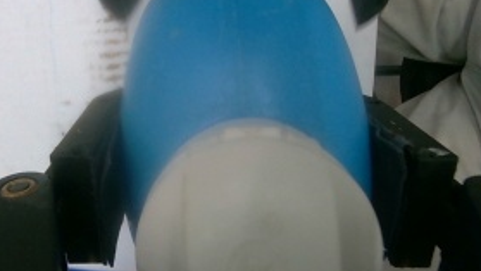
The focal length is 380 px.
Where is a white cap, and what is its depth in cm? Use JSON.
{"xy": [259, 239], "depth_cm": 6.0}
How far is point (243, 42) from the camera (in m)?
0.080
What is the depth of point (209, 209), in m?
0.060
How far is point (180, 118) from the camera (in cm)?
7.6
